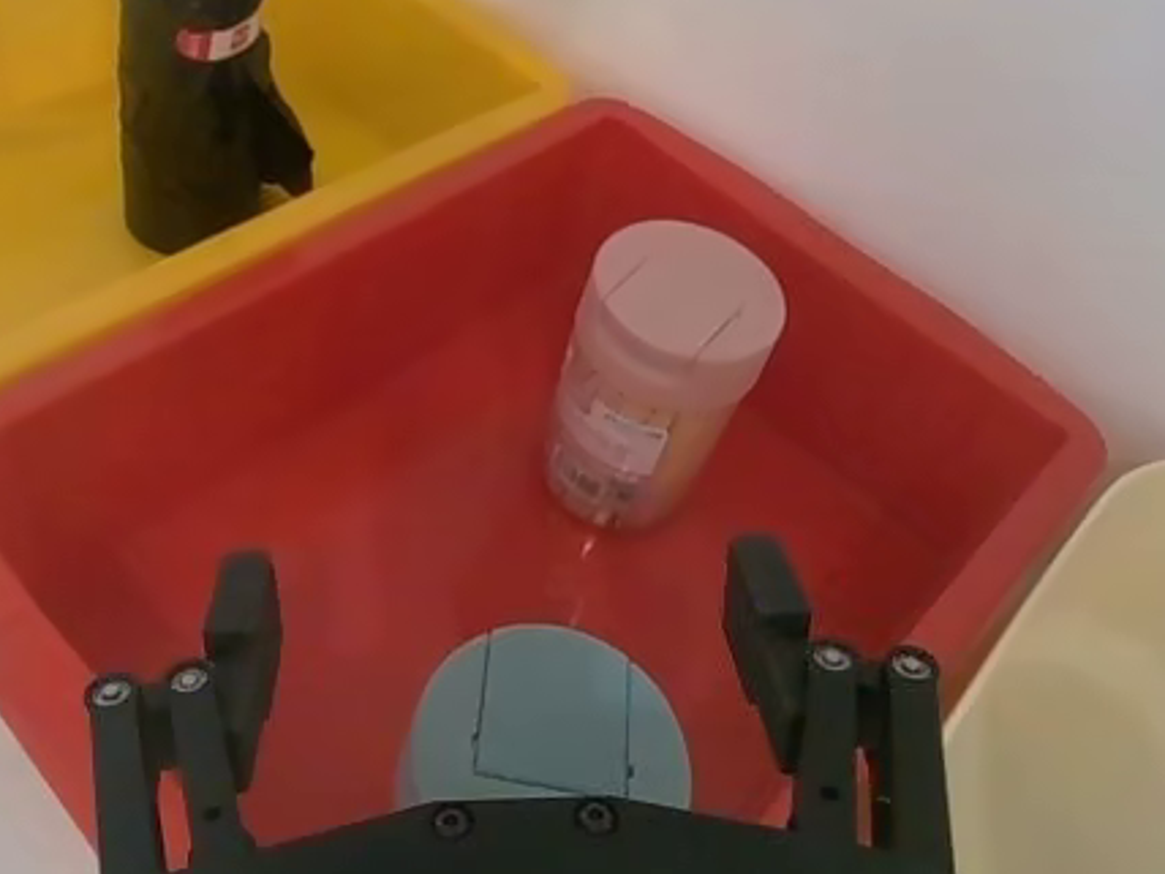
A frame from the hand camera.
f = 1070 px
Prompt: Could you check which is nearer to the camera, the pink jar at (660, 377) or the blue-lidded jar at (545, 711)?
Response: blue-lidded jar

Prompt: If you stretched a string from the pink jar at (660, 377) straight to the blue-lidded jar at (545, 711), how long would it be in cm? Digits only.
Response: 9.8

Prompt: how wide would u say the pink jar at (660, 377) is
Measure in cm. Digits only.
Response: 4.5

